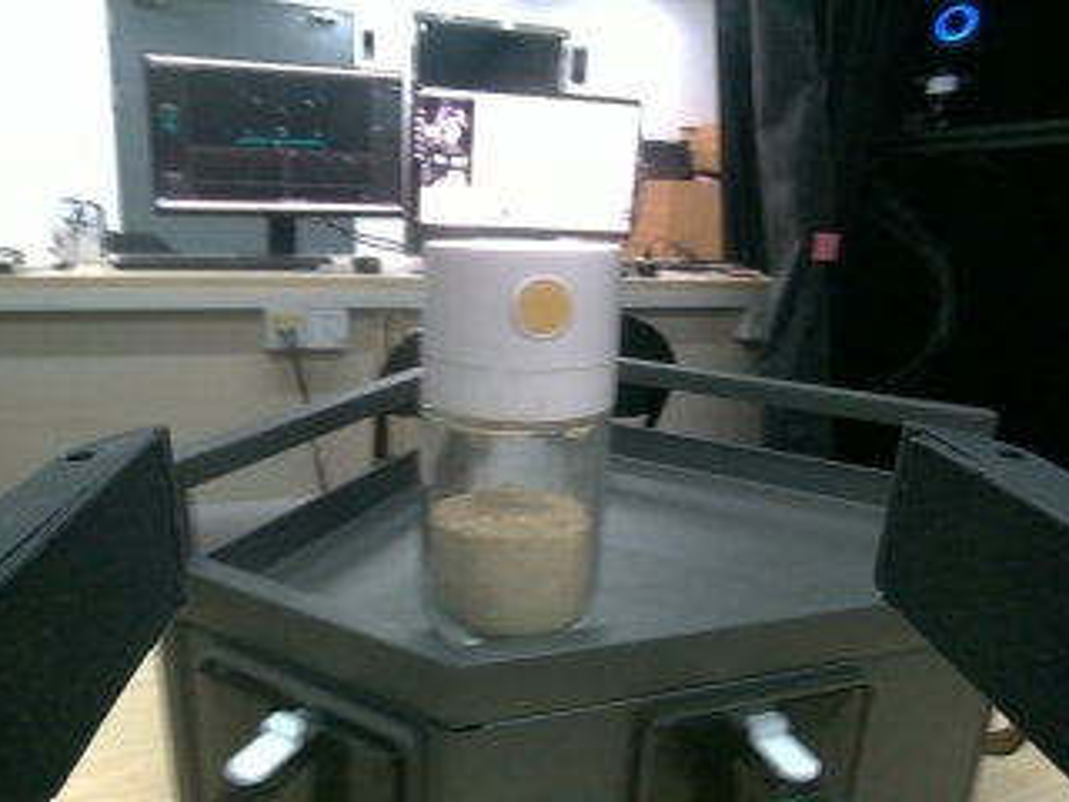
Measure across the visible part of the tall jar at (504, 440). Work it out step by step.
Physical size ≈ 5.7 cm
Opposite edges: (422, 437), (606, 444)
Size in the image = sqrt((606 - 422)^2 + (444 - 437)^2) = 184 px
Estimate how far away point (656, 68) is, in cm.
377.1
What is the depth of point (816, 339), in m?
1.478
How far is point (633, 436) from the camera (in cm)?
42.9
